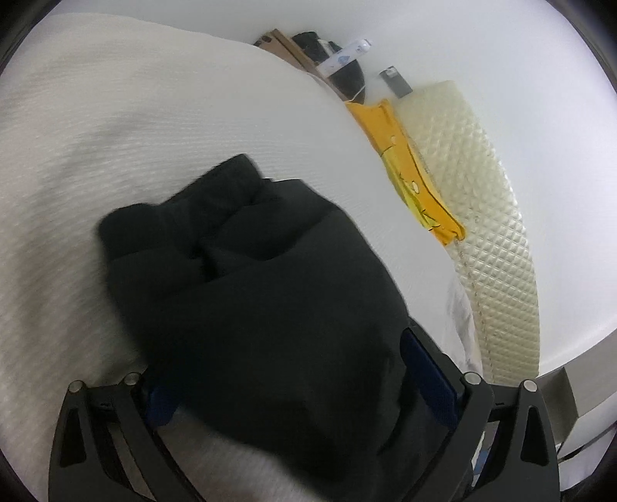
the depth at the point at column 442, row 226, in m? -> 0.674 metres
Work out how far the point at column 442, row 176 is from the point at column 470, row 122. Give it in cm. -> 28.7 centimetres
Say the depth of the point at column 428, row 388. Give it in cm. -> 7.9 centimetres
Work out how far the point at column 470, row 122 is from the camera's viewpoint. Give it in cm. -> 67.7 centimetres
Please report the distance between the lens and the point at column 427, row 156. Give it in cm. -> 79.8 centimetres
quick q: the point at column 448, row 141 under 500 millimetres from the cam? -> no
